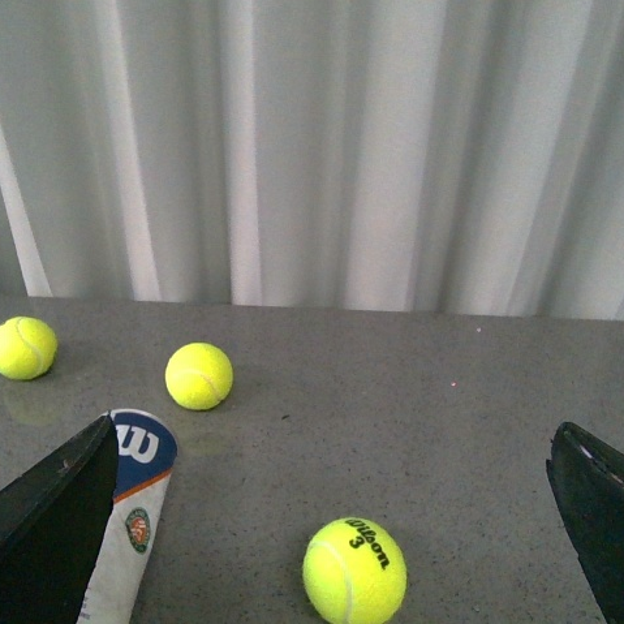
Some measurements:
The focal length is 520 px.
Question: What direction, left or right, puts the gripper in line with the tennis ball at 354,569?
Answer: Right

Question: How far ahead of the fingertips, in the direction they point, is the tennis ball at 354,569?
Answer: 0.119 metres

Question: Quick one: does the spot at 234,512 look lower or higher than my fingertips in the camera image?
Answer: Lower

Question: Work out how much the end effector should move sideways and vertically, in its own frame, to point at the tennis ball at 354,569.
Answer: Right by 0.035 metres / down by 0.220 metres

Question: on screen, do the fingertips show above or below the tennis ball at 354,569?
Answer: Above

